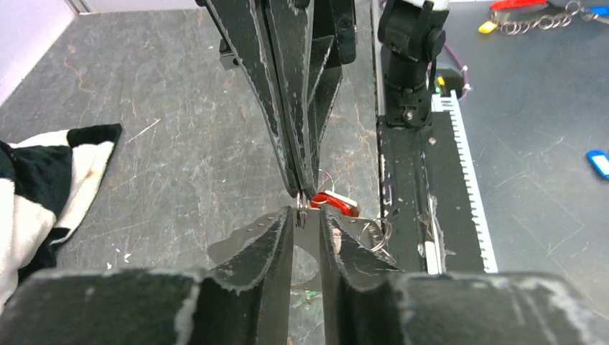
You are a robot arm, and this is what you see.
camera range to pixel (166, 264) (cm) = 39.4
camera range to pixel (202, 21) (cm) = 69.0
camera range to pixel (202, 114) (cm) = 53.2
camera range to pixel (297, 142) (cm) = 13.0
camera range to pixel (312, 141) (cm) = 14.1
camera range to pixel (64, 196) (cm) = 43.6
